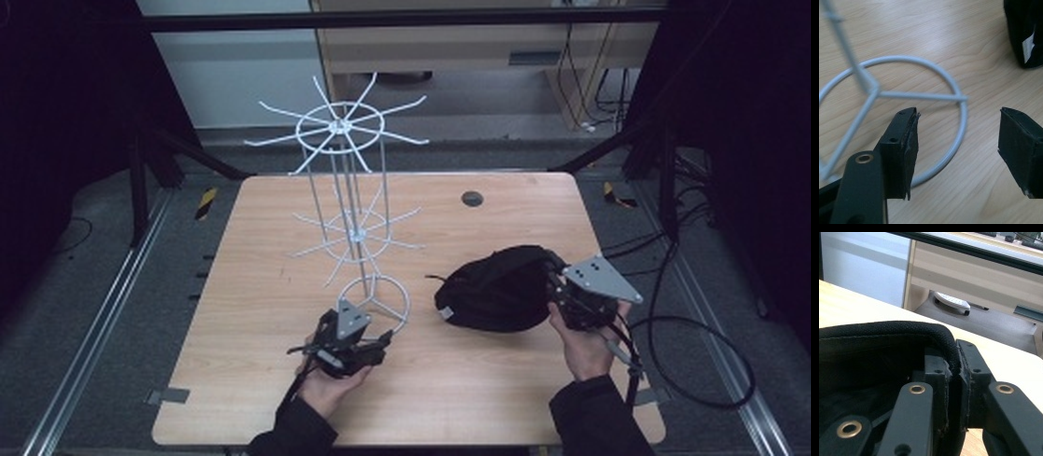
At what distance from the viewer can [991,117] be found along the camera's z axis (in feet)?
0.566

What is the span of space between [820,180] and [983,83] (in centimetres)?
15.9

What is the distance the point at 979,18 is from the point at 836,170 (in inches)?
9.26

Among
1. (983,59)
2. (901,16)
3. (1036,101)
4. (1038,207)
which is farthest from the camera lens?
(901,16)

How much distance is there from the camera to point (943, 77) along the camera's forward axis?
0.196 meters

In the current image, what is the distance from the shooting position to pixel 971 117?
0.569ft

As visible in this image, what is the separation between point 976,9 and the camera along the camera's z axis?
268 mm

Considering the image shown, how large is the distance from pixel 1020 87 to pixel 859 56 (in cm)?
17.0

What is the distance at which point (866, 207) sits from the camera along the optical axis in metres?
0.050

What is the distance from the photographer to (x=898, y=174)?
0.247 feet

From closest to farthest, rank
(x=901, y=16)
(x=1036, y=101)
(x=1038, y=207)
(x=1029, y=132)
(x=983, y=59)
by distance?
(x=1029, y=132) < (x=1038, y=207) < (x=1036, y=101) < (x=983, y=59) < (x=901, y=16)

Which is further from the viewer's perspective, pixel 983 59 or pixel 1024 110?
pixel 983 59

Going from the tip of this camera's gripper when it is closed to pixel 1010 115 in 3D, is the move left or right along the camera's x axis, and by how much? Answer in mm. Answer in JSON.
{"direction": "right", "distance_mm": 22}

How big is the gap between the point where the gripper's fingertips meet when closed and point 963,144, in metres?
0.055

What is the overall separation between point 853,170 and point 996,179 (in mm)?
111

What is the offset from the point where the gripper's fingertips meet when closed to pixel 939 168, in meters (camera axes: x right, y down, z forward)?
(-0.008, 0.039, 0.035)

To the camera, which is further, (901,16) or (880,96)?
(901,16)

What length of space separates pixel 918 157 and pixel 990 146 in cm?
5.6

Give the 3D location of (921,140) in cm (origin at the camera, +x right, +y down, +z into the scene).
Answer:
(-0.8, 2.3, 16.2)

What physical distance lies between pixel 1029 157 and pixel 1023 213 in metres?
0.080

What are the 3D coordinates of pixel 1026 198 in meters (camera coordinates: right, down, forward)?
(0.065, 0.059, 0.135)

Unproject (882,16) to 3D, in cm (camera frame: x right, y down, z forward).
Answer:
(-6.3, -12.5, 26.6)

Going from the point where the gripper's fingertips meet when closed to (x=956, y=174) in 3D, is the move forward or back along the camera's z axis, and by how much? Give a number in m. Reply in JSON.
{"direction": "forward", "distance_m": 0.035}

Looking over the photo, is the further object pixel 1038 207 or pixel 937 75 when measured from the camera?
pixel 937 75

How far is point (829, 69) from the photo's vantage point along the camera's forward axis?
0.213 m

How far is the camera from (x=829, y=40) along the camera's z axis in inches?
9.47

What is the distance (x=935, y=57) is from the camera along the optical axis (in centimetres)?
21.8
